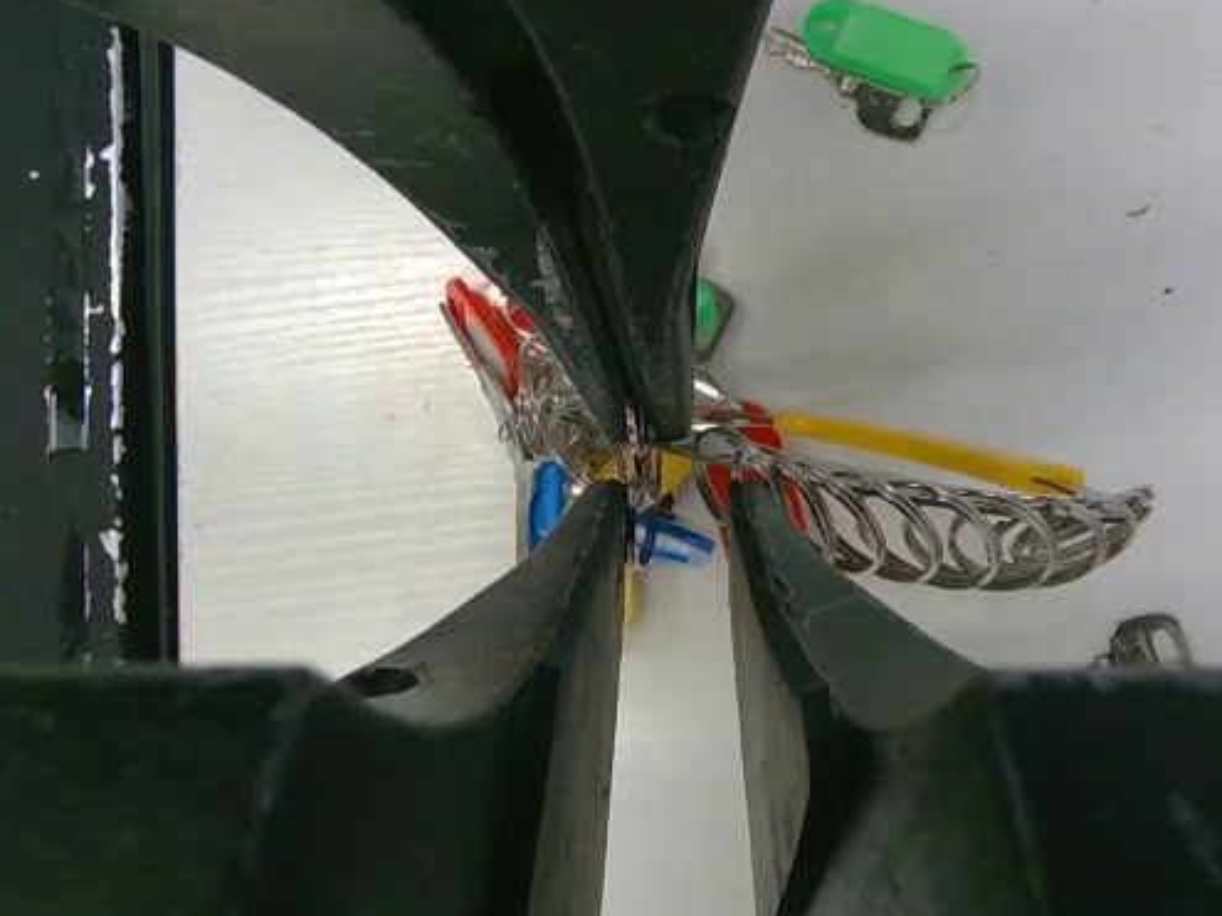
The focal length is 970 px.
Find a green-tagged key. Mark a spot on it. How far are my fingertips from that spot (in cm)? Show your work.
Where the fingertips would meet: at (679, 497), depth ≈ 14.9 cm
Green-tagged key: at (885, 58), depth ≈ 26.6 cm
Forward = object depth - fingertip depth = 26.6 - 14.9 = 11.7 cm
Right of the fingertips ≈ 5.5 cm
Down from the fingertips ≈ -10.8 cm
Distance = √(forward² + right² + down²) = √(11.7² + 5.5² + (-10.8)²) = 16.8 cm
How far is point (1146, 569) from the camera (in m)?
0.251
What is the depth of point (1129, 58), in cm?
27.2
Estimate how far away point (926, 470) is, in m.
0.255
